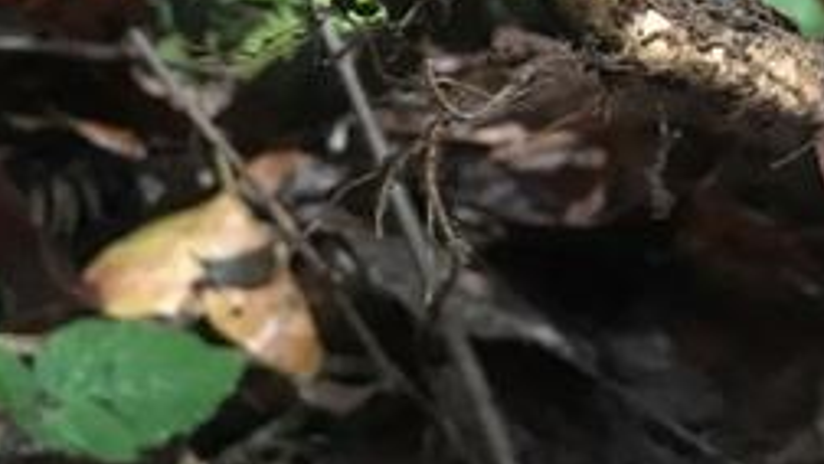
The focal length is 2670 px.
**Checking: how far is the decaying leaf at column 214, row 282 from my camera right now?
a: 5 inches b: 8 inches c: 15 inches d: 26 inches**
d: 26 inches

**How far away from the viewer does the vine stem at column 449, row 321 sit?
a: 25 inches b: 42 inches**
a: 25 inches

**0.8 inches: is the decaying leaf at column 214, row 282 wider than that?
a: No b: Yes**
b: Yes

